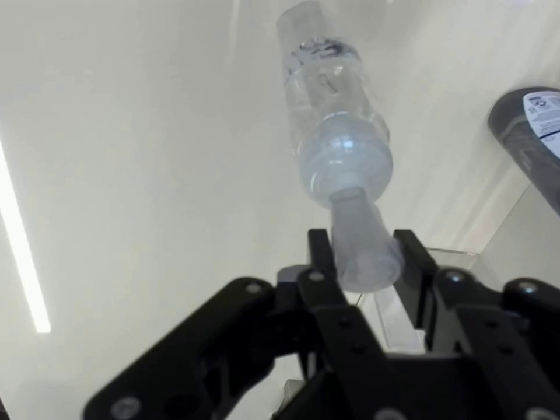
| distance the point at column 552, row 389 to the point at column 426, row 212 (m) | 0.383 |
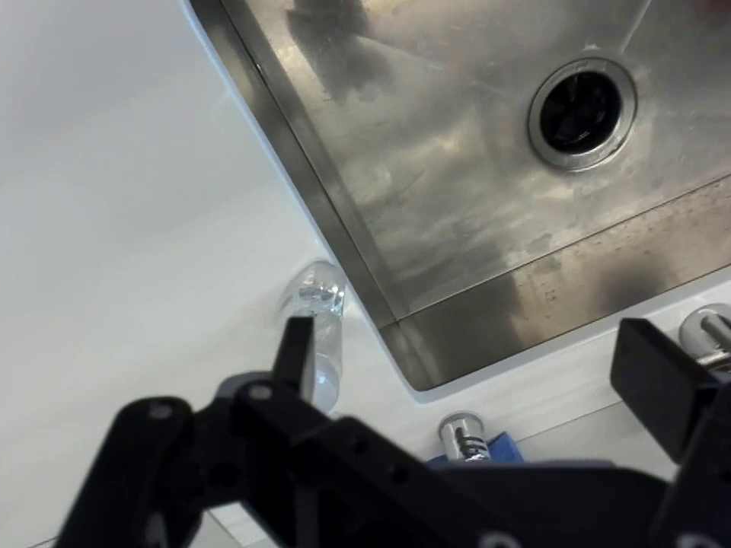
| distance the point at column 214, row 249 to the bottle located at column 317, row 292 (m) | 0.094 |
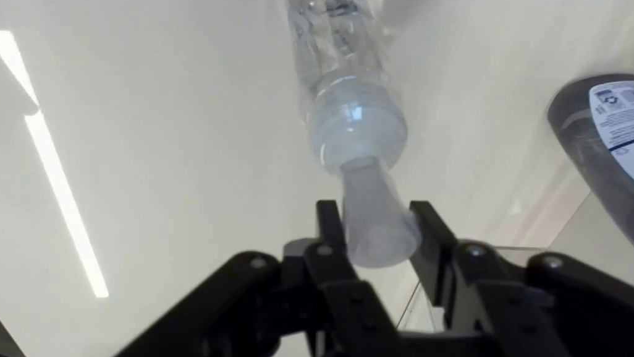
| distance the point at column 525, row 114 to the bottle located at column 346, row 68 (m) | 0.211 |
